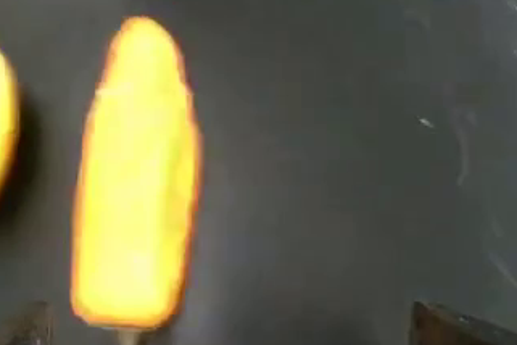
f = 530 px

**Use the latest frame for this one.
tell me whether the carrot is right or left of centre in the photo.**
left

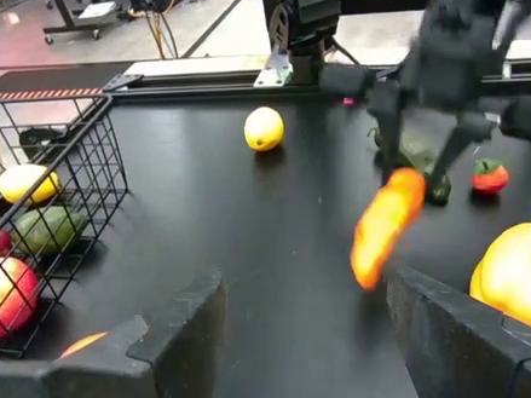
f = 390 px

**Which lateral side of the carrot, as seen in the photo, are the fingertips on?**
left

